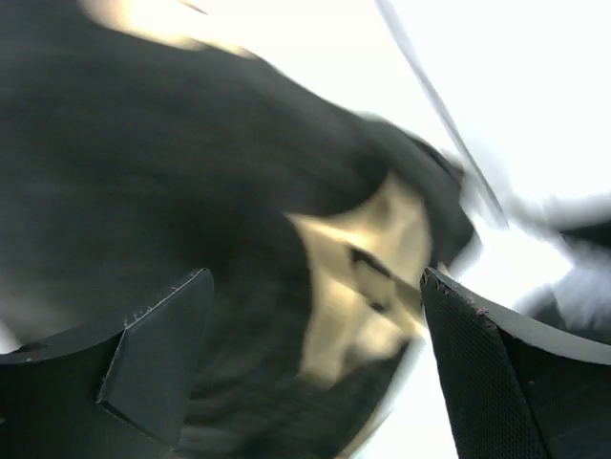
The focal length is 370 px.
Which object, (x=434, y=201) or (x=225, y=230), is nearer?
(x=225, y=230)

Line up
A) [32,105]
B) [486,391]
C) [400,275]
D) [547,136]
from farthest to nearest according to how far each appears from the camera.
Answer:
1. [547,136]
2. [400,275]
3. [32,105]
4. [486,391]

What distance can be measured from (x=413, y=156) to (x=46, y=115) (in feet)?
0.94

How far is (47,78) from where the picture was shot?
0.23 metres

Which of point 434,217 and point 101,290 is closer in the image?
point 101,290

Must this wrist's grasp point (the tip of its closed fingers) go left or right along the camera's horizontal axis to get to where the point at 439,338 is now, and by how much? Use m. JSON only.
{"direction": "right", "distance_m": 0.044}

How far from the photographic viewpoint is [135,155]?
0.24m

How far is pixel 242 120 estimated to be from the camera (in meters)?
0.28

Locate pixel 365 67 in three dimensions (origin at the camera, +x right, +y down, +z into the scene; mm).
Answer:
(85, -229, 528)

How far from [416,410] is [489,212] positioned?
308 millimetres

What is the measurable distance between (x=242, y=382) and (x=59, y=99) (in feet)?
0.72

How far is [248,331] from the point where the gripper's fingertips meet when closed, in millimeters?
125

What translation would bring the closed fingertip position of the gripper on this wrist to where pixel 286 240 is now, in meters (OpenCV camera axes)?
(-0.015, -0.009, 0.121)

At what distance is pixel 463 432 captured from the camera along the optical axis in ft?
0.34

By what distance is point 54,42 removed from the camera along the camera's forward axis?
236 mm

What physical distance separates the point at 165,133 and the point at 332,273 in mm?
157

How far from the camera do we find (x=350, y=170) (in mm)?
311

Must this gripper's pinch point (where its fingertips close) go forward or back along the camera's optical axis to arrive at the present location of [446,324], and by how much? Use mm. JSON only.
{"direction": "back", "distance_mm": 33}

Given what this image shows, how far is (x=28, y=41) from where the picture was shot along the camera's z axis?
23.0 cm

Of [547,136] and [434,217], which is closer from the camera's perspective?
[434,217]

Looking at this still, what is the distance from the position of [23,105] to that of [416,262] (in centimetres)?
29.9

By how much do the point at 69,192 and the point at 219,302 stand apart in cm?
11.8

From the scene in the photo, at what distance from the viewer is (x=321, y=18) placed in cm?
52.1

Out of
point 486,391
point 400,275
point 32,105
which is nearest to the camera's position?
point 486,391

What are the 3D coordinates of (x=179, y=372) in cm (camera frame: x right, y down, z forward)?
(-3.9, 4.5, 11.4)

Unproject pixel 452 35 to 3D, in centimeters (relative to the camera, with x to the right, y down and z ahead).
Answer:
(19.7, -25.6, 48.8)

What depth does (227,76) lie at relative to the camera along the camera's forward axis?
0.29 metres
